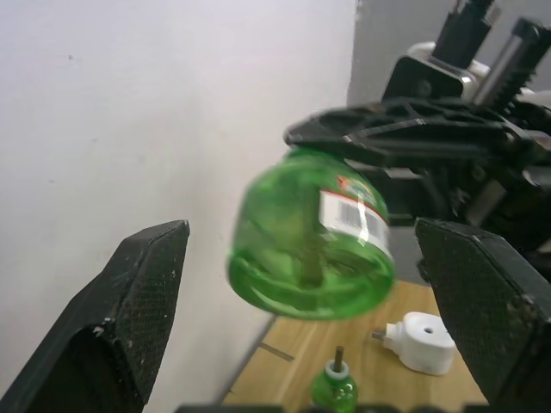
- quick check: the point at (414, 138) or the point at (146, 44) closer to cam?
= point at (414, 138)
- What distance is the point at (71, 40) from the camera at, in millimeters? A rough figure will do. Number only.
= 159
- i need the depth for the point at (153, 377)
Give it in millimeters. A rough figure will do. Number only.
= 72
- Camera distance of the point at (21, 40), in millimeters? A rough figure will do. Number only.
= 140
- Give me the range from the camera to the point at (263, 195). Give it in millimeters. A rough figure will do. Number only.
= 97
